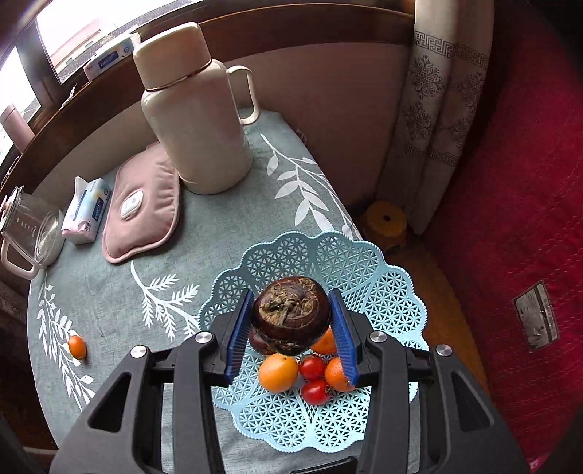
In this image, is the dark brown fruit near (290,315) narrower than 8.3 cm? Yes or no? Yes
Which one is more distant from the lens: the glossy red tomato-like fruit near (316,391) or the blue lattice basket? blue lattice basket
